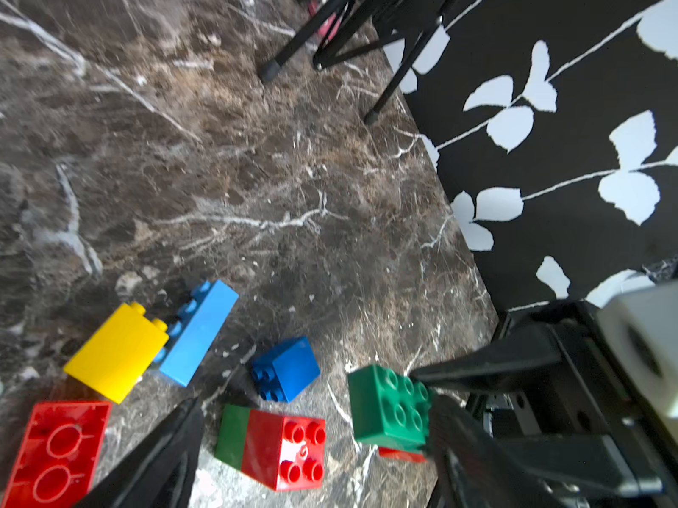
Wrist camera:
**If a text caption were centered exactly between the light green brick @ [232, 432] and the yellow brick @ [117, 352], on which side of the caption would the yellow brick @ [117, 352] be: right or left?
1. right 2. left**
2. left

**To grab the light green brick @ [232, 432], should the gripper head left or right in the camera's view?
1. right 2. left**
2. left

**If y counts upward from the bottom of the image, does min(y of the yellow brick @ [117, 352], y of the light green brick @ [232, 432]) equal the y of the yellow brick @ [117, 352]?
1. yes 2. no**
2. no

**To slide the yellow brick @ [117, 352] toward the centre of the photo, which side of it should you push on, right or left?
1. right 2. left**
2. left

